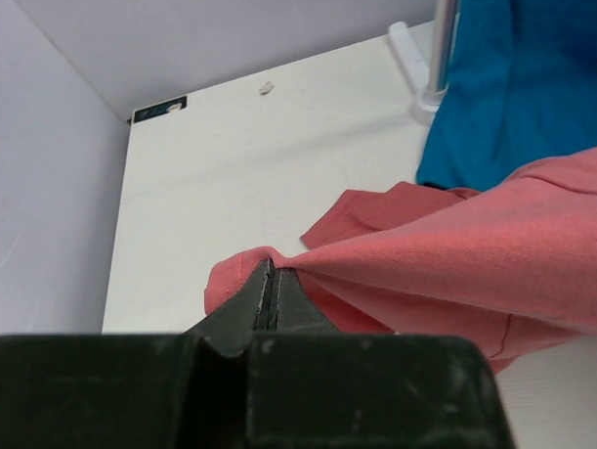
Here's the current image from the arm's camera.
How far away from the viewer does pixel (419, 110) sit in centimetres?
54.3

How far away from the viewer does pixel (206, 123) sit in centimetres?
66.8

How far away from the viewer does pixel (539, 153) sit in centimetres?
47.3

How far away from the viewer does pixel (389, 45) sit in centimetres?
64.9

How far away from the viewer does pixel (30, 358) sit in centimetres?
3.3

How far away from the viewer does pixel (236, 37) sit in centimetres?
65.1

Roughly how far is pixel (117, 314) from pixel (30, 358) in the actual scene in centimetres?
55.3

